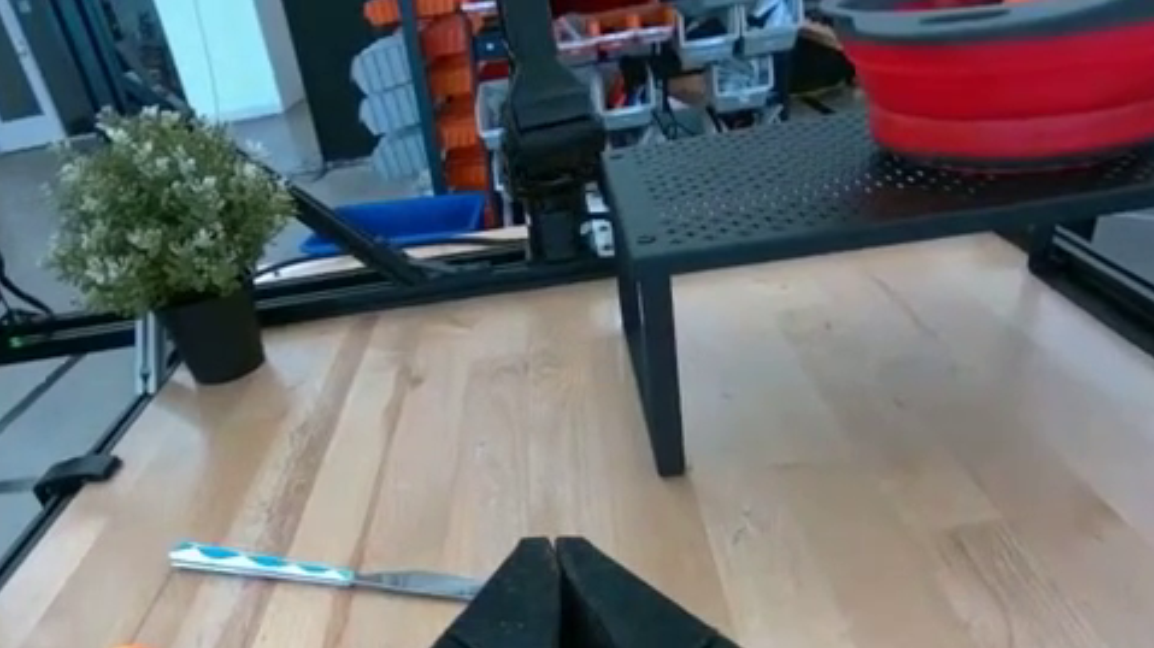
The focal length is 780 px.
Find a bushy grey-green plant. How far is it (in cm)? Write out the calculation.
Location: (172, 205)
Opposite edges: (150, 308), (189, 117)
Span in pixels = √((189 − 150)² + (308 − 117)²) = 195 px
Actual span ≈ 14.6 cm
Depth = focal length × actual span / span in pixels = 780 × 14.6 / 195 = 58.4 cm
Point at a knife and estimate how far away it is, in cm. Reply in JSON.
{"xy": [193, 555], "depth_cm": 45.1}
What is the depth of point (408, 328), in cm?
69.5
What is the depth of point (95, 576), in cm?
46.6
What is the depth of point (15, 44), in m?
5.038
